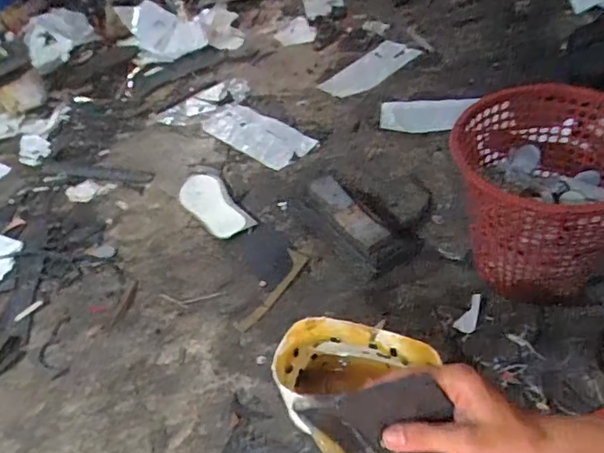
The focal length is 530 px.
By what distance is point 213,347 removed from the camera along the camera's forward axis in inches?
32.23

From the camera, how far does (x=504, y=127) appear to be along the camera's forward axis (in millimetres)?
774

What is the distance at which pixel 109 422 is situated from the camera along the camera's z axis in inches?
29.96

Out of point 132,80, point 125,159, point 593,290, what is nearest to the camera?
point 593,290

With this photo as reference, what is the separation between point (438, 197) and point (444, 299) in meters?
0.238

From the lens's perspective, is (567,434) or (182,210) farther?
(182,210)

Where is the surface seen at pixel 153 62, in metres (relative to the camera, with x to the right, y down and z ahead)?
(-0.430, -0.478, 1.576)

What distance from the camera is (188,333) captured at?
2.783ft

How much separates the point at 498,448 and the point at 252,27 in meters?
1.582

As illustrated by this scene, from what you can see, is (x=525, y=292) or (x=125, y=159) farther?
(x=125, y=159)

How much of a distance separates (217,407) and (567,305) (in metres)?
0.522

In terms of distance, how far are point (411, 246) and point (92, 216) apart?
65.1 centimetres

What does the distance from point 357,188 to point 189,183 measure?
1.180 ft

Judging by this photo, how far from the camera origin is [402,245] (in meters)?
0.854

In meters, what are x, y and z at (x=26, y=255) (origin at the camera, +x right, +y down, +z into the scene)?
(-0.511, 0.055, 1.024)

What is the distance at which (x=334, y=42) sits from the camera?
4.748 feet

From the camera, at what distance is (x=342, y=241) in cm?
85.7

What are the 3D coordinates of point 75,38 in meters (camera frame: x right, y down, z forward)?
(-0.692, -0.577, 1.677)

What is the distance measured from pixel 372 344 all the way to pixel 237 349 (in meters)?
0.237

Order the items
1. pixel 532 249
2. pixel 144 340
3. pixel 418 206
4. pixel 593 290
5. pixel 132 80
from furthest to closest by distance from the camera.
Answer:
pixel 132 80, pixel 418 206, pixel 144 340, pixel 593 290, pixel 532 249

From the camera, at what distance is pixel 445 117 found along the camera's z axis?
113.7 cm

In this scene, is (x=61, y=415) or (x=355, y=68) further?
(x=355, y=68)

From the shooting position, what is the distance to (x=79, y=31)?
1711 mm
